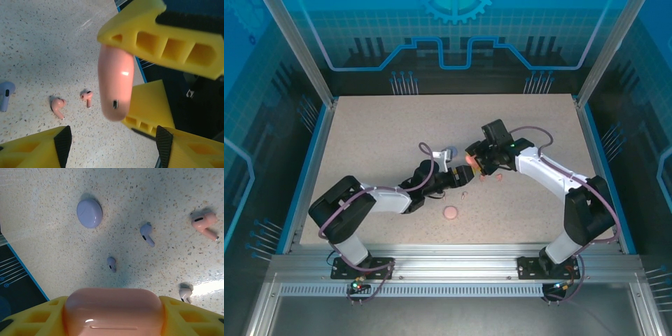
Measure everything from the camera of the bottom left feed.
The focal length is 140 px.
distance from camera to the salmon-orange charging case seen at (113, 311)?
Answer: ~2.7 in.
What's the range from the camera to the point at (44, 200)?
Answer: ~12.3 in.
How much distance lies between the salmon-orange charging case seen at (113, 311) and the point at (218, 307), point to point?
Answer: ~7.0 in.
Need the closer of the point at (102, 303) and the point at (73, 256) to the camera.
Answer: The point at (102, 303).
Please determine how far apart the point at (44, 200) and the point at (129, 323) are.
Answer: ~13.2 in.
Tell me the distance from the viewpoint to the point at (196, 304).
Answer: ~7.6 in.
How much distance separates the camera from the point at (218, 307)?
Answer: ~6.9 in.
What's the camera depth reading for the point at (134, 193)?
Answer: ~7.1 in.
